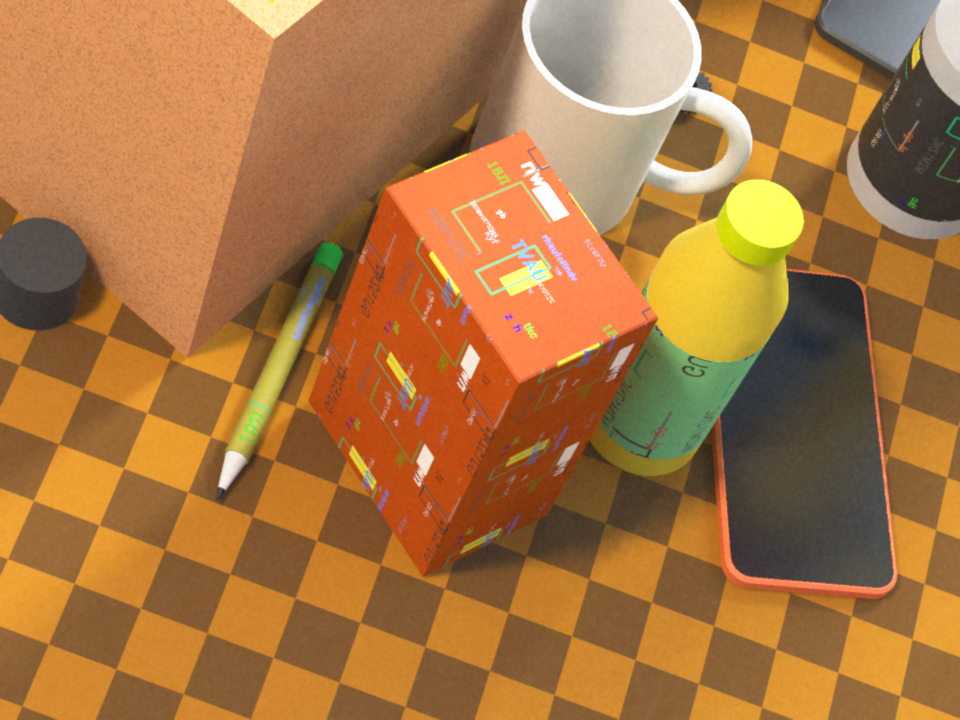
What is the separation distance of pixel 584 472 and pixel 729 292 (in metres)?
0.135

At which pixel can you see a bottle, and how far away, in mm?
[702, 329], 995 mm

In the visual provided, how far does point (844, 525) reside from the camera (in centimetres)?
109.3

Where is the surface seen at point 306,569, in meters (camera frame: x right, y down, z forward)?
(-0.069, 0.083, 1.034)

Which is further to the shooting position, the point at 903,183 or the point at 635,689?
the point at 903,183

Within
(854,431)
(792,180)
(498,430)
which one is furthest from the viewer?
(792,180)

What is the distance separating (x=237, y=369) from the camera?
42.22 inches

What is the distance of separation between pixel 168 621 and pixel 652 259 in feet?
0.927

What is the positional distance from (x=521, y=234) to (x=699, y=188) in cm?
21.3

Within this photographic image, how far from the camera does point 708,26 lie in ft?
4.016

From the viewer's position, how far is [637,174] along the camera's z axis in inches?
43.88

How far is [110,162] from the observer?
1.010m

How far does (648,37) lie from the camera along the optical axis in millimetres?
1120

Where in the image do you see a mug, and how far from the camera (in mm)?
(611, 73), 1151 mm

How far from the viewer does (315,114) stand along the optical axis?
98.3 cm

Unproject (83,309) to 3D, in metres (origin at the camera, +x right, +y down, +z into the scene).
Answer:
(-0.163, -0.021, 1.070)

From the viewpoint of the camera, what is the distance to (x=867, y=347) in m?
1.142

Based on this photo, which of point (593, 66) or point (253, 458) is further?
point (593, 66)

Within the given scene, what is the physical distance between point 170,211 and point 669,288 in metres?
0.195
